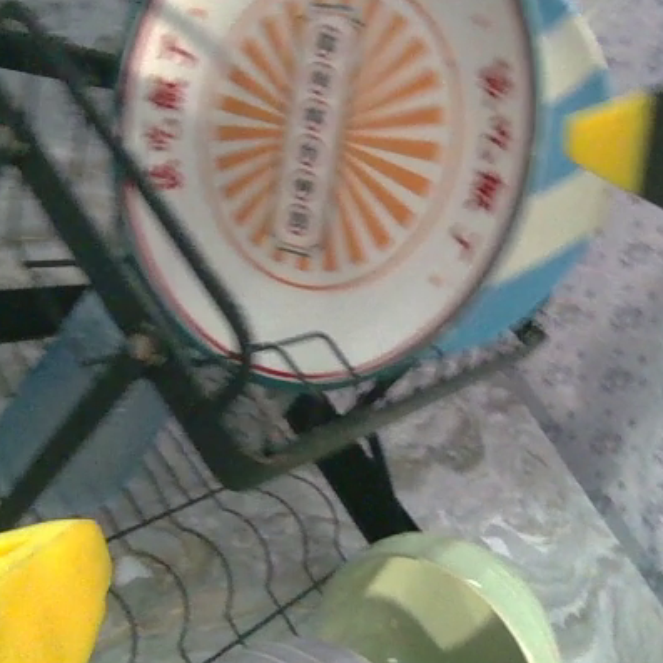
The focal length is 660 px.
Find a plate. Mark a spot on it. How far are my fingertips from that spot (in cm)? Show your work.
Where the fingertips would meet: pixel (433, 558), depth ~ 9.3 cm
Plate: pixel (566, 206), depth ~ 28.5 cm
Ahead = object depth - fingertip depth = 28.5 - 9.3 = 19.2 cm
Right of the fingertips ~ 6.1 cm
Down from the fingertips ~ -8.1 cm
Distance = sqrt(ahead**2 + right**2 + down**2) = sqrt(19.2**2 + 6.1**2 + (-8.1)**2) = 21.7 cm
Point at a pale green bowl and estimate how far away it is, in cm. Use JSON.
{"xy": [425, 603], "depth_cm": 42.0}
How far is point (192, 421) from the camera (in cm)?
19.8
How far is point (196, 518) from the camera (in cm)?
45.0
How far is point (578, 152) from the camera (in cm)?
23.9
